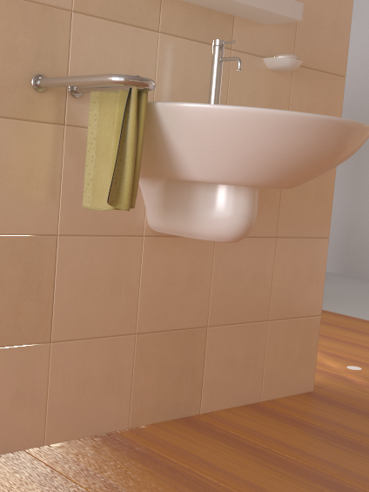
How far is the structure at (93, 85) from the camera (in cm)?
170.9
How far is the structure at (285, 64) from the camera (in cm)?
228.7
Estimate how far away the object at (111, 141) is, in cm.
175.9
